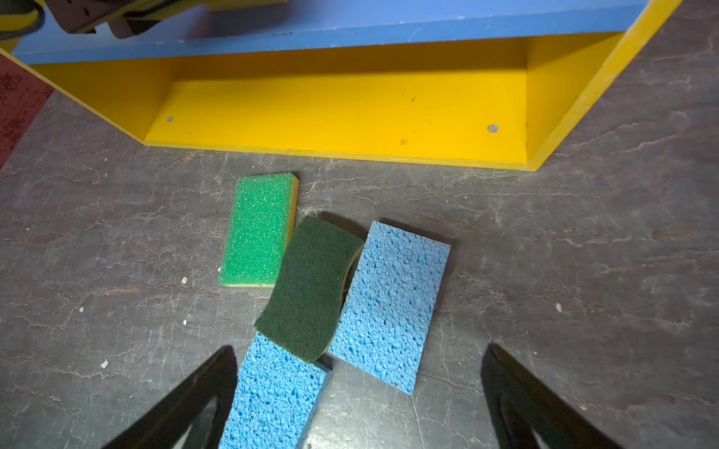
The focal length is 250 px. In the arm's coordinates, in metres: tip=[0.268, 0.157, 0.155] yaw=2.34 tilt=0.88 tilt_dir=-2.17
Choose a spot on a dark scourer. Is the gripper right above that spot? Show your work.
Dark scourer: at (309, 287)
Spot straight below the gripper: (388, 343)
Gap right in the picture ≈ -0.068 m
Gap up in the picture ≈ 0.043 m
Picture right, in the arm's axes = (cos(yaw), sin(yaw)) = (cos(2.34), sin(2.34)) = (-0.696, 0.718)
Picture up, in the arm's axes = (-sin(yaw), cos(yaw)) = (-0.718, -0.696)
Move = gap right × picture right + gap up × picture up = -0.068 × (-0.696, 0.718) + 0.043 × (-0.718, -0.696) = (0.016, -0.079) m
Target = tip + move = (0.268, 0.157) + (0.016, -0.079) = (0.284, 0.078) m
Distance to move = √(0.016² + (-0.079)²) = 0.081 m
Lined up (within 0.02 m)? 0.081 ≥ 0.02, so no
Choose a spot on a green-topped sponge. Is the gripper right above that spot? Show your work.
Green-topped sponge: at (258, 229)
Spot straight below the gripper: (388, 343)
Gap right in the picture ≈ -0.130 m
Gap up in the picture ≈ 0.102 m
Picture right, in the arm's axes = (cos(yaw), sin(yaw)) = (cos(2.34), sin(2.34)) = (-0.696, 0.718)
Picture up, in the arm's axes = (-sin(yaw), cos(yaw)) = (-0.718, -0.696)
Move = gap right × picture right + gap up × picture up = -0.130 × (-0.696, 0.718) + 0.102 × (-0.718, -0.696) = (0.017, -0.164) m
Target = tip + move = (0.268, 0.157) + (0.017, -0.164) = (0.285, -0.007) m
Distance to move = √(0.017² + (-0.164)²) = 0.165 m
Lined up (within 0.02 m)? 0.165 ≥ 0.02, so no
